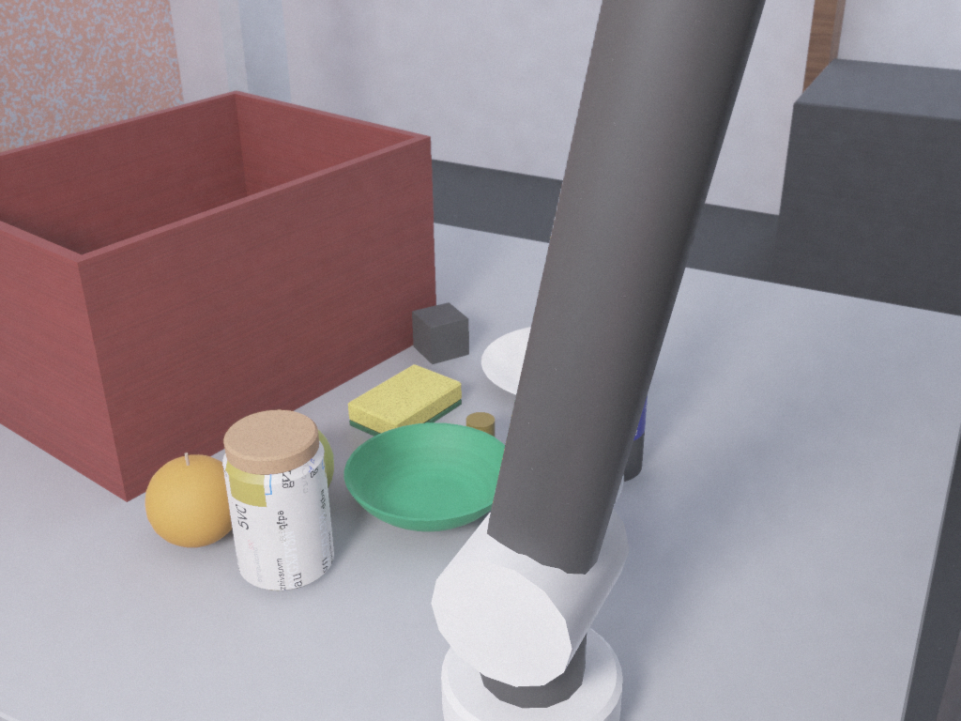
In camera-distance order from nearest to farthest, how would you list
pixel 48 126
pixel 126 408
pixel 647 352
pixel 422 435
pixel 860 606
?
1. pixel 647 352
2. pixel 860 606
3. pixel 126 408
4. pixel 422 435
5. pixel 48 126

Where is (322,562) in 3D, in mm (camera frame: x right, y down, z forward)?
(-119, 152, 805)

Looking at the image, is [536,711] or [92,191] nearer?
[536,711]

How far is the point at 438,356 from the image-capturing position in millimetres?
1108

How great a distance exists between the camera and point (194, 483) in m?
0.816

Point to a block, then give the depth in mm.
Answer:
(440,332), 1097 mm

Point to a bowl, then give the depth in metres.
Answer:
[426, 475], 0.927 metres

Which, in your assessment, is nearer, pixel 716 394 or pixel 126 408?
pixel 126 408

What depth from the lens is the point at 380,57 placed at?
362.0 centimetres

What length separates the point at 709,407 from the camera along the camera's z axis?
1028mm

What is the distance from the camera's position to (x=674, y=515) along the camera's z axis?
879 millimetres

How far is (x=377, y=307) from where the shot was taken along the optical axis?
1084 millimetres

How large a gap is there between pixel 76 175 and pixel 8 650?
20.92 inches

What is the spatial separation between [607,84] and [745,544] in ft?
1.620

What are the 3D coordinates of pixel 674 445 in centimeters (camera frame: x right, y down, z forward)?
(17.6, 7.7, 97.2)

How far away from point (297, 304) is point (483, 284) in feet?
1.116

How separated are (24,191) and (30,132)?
2749mm

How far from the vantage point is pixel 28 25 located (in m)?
3.440

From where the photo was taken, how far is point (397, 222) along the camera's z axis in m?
1.069
